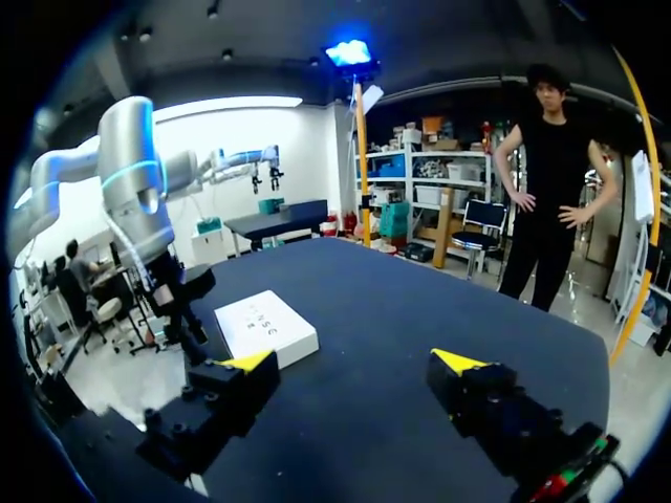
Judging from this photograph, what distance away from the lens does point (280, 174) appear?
1.586 metres

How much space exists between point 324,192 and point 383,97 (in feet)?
6.632

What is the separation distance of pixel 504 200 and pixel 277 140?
3.366 meters

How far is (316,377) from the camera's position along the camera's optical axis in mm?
305

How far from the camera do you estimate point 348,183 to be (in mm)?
3611

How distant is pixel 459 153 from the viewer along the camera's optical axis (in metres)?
2.079

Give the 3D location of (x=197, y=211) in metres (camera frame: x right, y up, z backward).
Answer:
(-2.156, 0.804, -2.478)

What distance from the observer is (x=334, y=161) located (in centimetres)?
344.1

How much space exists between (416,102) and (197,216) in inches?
146.21

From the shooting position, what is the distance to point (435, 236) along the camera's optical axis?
2795 millimetres

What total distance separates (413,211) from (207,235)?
112.94 inches

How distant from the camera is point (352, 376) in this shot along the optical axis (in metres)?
0.306

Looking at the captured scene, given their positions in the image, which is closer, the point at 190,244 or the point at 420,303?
the point at 420,303

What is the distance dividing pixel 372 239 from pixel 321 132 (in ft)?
7.038

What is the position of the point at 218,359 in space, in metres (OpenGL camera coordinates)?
(-0.244, -0.170, -0.328)

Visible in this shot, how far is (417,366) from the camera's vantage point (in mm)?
314

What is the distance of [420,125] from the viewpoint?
8.671 feet

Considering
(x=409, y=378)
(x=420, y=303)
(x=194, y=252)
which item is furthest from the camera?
(x=194, y=252)

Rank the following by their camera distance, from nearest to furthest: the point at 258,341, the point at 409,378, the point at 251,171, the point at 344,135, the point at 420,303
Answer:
the point at 409,378 < the point at 258,341 < the point at 420,303 < the point at 251,171 < the point at 344,135

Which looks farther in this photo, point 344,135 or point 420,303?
point 344,135

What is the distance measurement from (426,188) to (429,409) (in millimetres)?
2851

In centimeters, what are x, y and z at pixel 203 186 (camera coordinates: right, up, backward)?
(-204.8, 114.8, -241.4)

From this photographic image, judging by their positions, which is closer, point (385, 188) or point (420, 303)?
point (420, 303)
